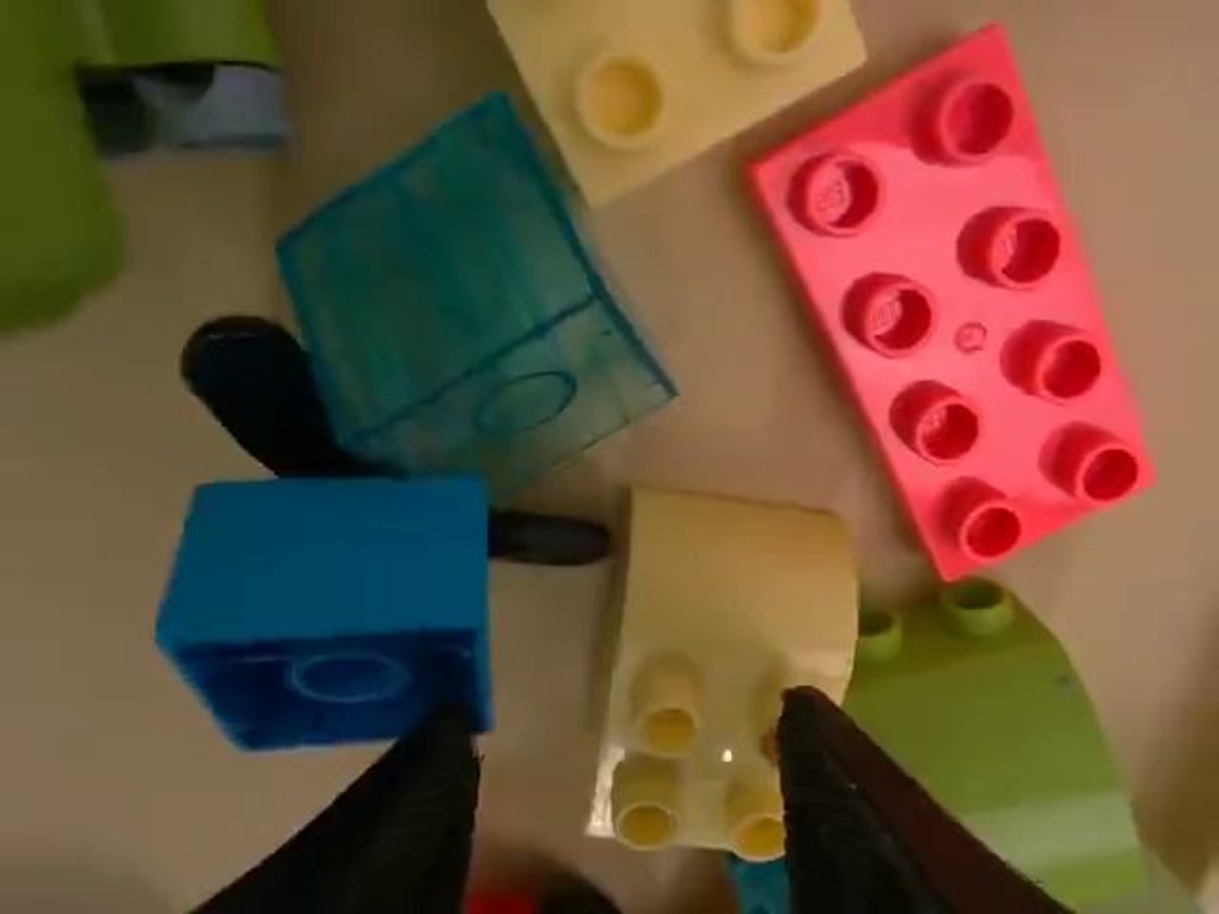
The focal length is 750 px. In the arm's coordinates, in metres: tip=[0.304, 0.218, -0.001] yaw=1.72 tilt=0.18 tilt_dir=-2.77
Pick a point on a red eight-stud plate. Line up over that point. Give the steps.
Red eight-stud plate: at (964, 305)
Going straight down, the gripper lands at: (629, 734)
Offset right in the image ≈ 0.040 m
Offset up in the image ≈ 0.053 m
Image right, in the arm's axes = (cos(yaw), sin(yaw)) = (cos(1.72), sin(1.72)) = (-0.149, 0.989)
Image up, in the arm's axes = (-sin(yaw), cos(yaw)) = (-0.989, -0.149)
Move = offset right · image right + offset up · image up = 0.040 · (-0.149, 0.989) + 0.053 · (-0.989, -0.149) = (-0.058, 0.032) m
Goal = tip + move = (0.304, 0.218) + (-0.058, 0.032) = (0.246, 0.250) m
Length of the move = √((-0.058)² + 0.032²) = 0.066 m
Lined up to begin with (within 0.02 m)? 0.066 ≥ 0.02, so no
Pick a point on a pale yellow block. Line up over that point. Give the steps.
Pale yellow block: at (741, 593)
Going straight down, the gripper lands at: (629, 734)
Offset right in the image ≈ 0.014 m
Offset up in the image ≈ 0.017 m
Image right, in the arm's axes = (cos(yaw), sin(yaw)) = (cos(1.72), sin(1.72)) = (-0.149, 0.989)
Image up, in the arm's axes = (-sin(yaw), cos(yaw)) = (-0.989, -0.149)
Move = offset right · image right + offset up · image up = 0.014 · (-0.149, 0.989) + 0.017 · (-0.989, -0.149) = (-0.019, 0.011) m
Goal = tip + move = (0.304, 0.218) + (-0.019, 0.011) = (0.285, 0.229) m
Length of the move = √((-0.019)² + 0.011²) = 0.022 m
Lined up to begin with (within 0.02 m)? 0.022 ≥ 0.02, so no
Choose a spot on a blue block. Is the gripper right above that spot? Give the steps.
Blue block: at (328, 604)
Going straight down, the gripper lands at: (629, 734)
Offset right in the image ≈ -0.032 m
Offset up in the image ≈ 0.023 m
Image right, in the arm's axes = (cos(yaw), sin(yaw)) = (cos(1.72), sin(1.72)) = (-0.149, 0.989)
Image up, in the arm's axes = (-sin(yaw), cos(yaw)) = (-0.989, -0.149)
Move = offset right · image right + offset up · image up = -0.032 · (-0.149, 0.989) + 0.023 · (-0.989, -0.149) = (-0.018, -0.035) m
Goal = tip + move = (0.304, 0.218) + (-0.018, -0.035) = (0.286, 0.183) m
Length of the move = √((-0.018)² + (-0.035)²) = 0.039 m
Lined up (within 0.02 m)? 0.039 ≥ 0.02, so no
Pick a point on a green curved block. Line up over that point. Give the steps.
Green curved block: at (1010, 734)
Going straight down, the gripper lands at: (629, 734)
Offset right in the image ≈ 0.050 m
Offset up in the image ≈ -0.002 m
Image right, in the arm's axes = (cos(yaw), sin(yaw)) = (cos(1.72), sin(1.72)) = (-0.149, 0.989)
Image up, in the arm's axes = (-sin(yaw), cos(yaw)) = (-0.989, -0.149)
Move = offset right · image right + offset up · image up = 0.050 · (-0.149, 0.989) + (-0.002) · (-0.989, -0.149) = (-0.005, 0.050) m
Goal = tip + move = (0.304, 0.218) + (-0.005, 0.050) = (0.299, 0.268) m
Length of the move = √((-0.005)² + 0.050²) = 0.050 m
Lined up to begin with (within 0.02 m)? 0.050 ≥ 0.02, so no
